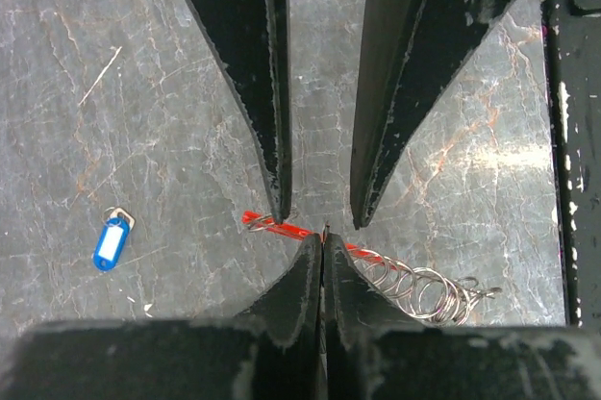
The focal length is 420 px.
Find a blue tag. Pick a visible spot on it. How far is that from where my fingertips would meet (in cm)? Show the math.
Where the fingertips would meet: at (323, 242), depth: about 14.9 cm
Blue tag: at (116, 227), depth: about 36.2 cm
Forward = object depth - fingertip depth = 36.2 - 14.9 = 21.3 cm
Right of the fingertips: about -18.3 cm
Down from the fingertips: about 1.3 cm
Straight-line distance = sqrt(forward^2 + right^2 + down^2) = sqrt(21.3^2 + (-18.3)^2 + 1.3^2) = 28.1 cm
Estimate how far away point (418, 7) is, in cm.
7.3
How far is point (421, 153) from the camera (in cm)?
32.6
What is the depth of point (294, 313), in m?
0.079
